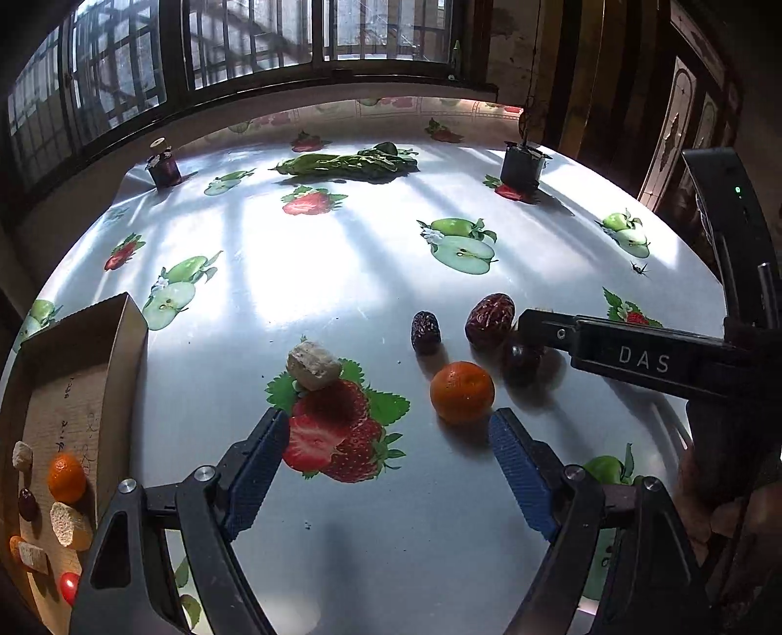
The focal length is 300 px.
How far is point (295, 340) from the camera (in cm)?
18.6
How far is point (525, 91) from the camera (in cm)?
96.1
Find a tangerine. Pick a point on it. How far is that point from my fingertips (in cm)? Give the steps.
Where the fingertips would meet: pixel (389, 407), depth ≈ 13.1 cm
Tangerine: pixel (463, 389), depth ≈ 14.0 cm
Forward = object depth − fingertip depth = 14.0 − 13.1 = 0.9 cm
Right of the fingertips ≈ 3.6 cm
Down from the fingertips ≈ -0.6 cm
Total distance = √(forward² + right² + down²) = √(0.9² + 3.6² + (-0.6)²) = 3.8 cm
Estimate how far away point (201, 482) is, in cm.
6.6
